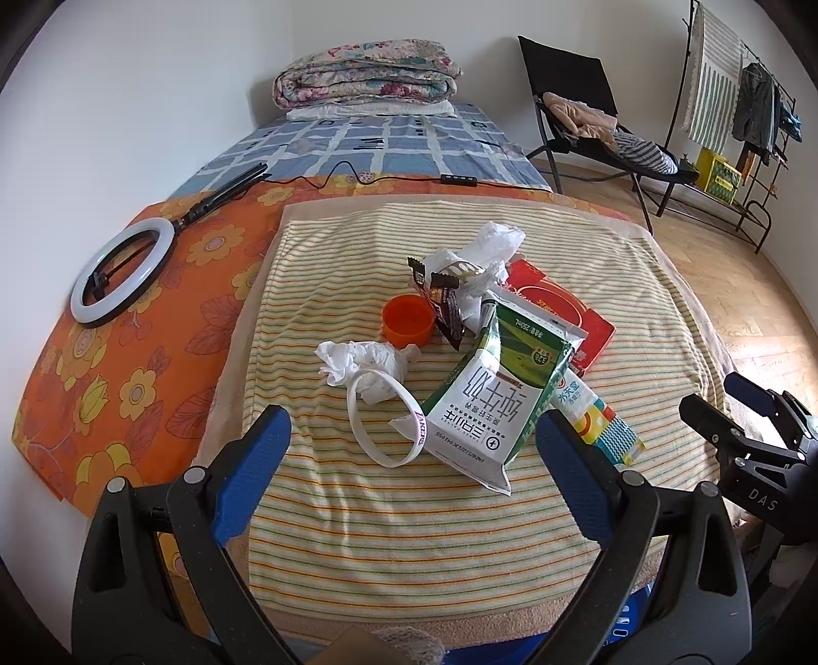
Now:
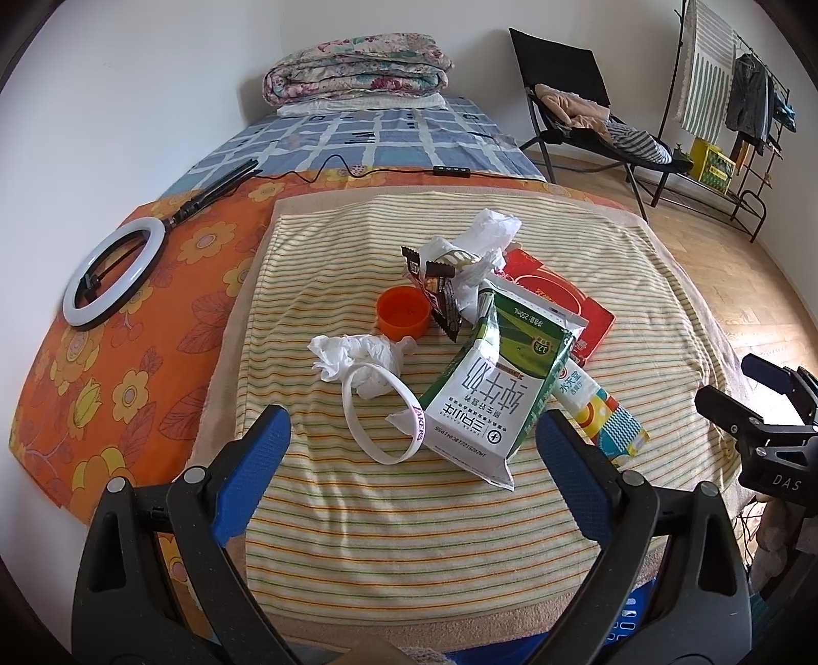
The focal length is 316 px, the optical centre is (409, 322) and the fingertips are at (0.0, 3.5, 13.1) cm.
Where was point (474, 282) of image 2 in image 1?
[477, 292]
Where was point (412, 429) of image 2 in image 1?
[414, 434]
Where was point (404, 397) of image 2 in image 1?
[406, 403]
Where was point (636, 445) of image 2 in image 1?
[631, 454]
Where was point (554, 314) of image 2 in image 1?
[555, 325]
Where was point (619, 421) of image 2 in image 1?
[615, 431]
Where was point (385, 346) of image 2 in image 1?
[390, 353]
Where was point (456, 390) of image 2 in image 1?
[457, 397]
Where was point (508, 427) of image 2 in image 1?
[507, 434]
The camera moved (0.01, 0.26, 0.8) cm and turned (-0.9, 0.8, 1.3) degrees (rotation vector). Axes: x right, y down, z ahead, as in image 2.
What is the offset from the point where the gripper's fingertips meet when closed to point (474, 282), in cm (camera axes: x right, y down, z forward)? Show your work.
In image 1: (477, 292)
Lens distortion: small
Corrected for the turn = (477, 292) rotated by (0.9, -0.8, -1.3) degrees = (472, 286)
Parallax in y = 286 - 282 = 4 px, too small to triangulate
Depth: about 23.1 cm
Right of the camera = (x - centre x) * depth / focal length = (474 - 409) * 23.1 / 316 = 4.8 cm
Down from the camera = (y - centre y) * depth / focal length = (282 - 322) * 23.1 / 316 = -2.9 cm
Offset = (right, down, depth) - fingertips = (4.8, -2.9, 23.1) - (0.0, 3.5, 13.1) = (4.8, -6.4, 10.0) cm
Between the fingers? no
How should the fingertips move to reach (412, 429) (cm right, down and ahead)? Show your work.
In image 1: (414, 434)
Lens distortion: small
Corrected for the turn = (414, 434) rotated by (0.9, -0.8, -1.3) degrees = (412, 428)
Parallax in y = 428 - 429 = -1 px, too small to triangulate
Depth: about 19.6 cm
Right of the camera: about 0.2 cm
Down from the camera: about 6.9 cm
Offset = (right, down, depth) - fingertips = (0.2, 6.9, 19.6) - (0.0, 3.5, 13.1) = (0.2, 3.4, 6.5) cm
Between the fingers? no
